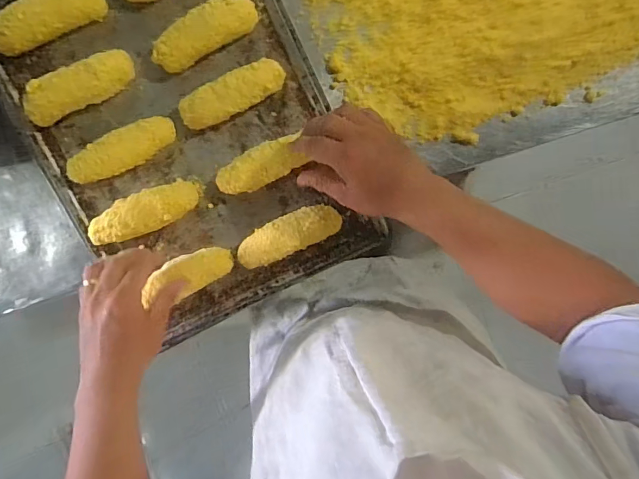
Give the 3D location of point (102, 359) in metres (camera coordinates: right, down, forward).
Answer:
(-0.205, 0.113, 0.411)

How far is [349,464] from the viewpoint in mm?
225

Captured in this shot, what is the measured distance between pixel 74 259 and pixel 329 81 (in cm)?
40.2

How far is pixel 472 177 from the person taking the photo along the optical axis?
1.38 m

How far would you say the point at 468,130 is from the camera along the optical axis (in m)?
0.55

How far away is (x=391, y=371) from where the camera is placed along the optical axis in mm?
335

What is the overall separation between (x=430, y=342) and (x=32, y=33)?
53.2cm

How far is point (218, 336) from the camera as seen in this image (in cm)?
143.1

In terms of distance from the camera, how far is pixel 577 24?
51.7 centimetres

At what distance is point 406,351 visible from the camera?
0.37 meters

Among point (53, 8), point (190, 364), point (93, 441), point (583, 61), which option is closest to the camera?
point (93, 441)

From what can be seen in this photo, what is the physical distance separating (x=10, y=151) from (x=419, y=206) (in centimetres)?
50.7

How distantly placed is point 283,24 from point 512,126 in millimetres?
309

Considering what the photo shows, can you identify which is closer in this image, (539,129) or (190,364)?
(539,129)

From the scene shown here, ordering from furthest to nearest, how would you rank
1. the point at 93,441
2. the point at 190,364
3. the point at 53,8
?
the point at 190,364 > the point at 53,8 > the point at 93,441

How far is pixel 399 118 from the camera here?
1.780 ft

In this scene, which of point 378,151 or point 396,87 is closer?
point 378,151

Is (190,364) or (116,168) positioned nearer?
(116,168)

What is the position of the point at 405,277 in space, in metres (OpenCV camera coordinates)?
(0.152, 0.067, 0.768)

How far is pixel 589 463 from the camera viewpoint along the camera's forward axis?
23.8 centimetres

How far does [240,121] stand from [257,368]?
0.31m

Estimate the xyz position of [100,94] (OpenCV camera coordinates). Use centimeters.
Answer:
(-25.0, -16.6, 49.7)

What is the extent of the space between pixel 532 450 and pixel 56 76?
1.842 feet
